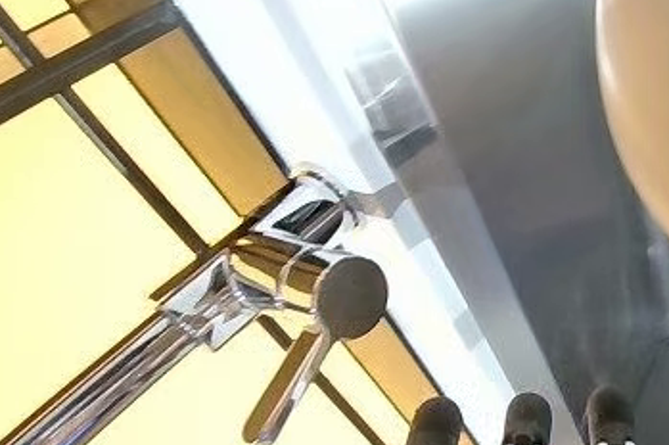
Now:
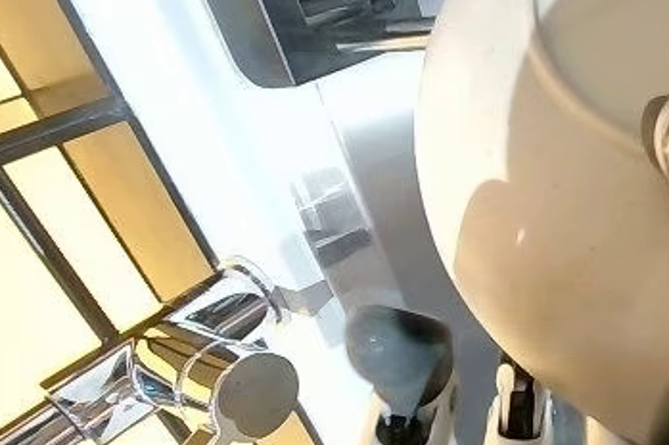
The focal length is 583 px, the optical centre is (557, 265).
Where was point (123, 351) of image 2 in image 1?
[219, 262]
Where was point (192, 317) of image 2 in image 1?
[277, 226]
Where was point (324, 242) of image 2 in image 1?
[391, 141]
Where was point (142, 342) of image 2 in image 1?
[234, 252]
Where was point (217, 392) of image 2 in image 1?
[316, 296]
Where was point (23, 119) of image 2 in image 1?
[79, 36]
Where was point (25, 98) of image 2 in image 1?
[75, 13]
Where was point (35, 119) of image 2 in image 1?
[89, 35]
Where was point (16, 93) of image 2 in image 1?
[65, 8]
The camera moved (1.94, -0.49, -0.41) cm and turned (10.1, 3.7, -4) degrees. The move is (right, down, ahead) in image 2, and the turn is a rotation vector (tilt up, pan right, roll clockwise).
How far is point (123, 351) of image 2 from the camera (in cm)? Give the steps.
Same point in image 1: (219, 262)
Lens distortion: small
Corrected for the turn = (219, 262) rotated by (-10.1, -3.7, 4) degrees = (160, 341)
Shift in x = 160 − 123 = 37 px
Pixels from centre = 160 − 557 = -397 px
Depth = (focal length × move right − pixels from centre × move ahead) ÷ shift = (583 × 1.94 − (-397) × (-0.41)) ÷ 37 = (1131.02 − 162.77) ÷ 37 = 968.25 ÷ 37 = 26.2 cm
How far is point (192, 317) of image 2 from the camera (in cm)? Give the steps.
Same point in image 1: (277, 226)
Lens distortion: small
Corrected for the turn = (277, 226) rotated by (-10.1, -3.7, 4) degrees = (229, 308)
Shift in x = 229 − 192 = 37 px
Pixels from centre = 229 − 557 = -328 px
Depth = (focal length × move right − pixels from centre × move ahead) ÷ shift = (583 × 1.94 − (-328) × (-0.41)) ÷ 37 = (1131.02 − 134.48) ÷ 37 = 996.54 ÷ 37 = 26.9 cm
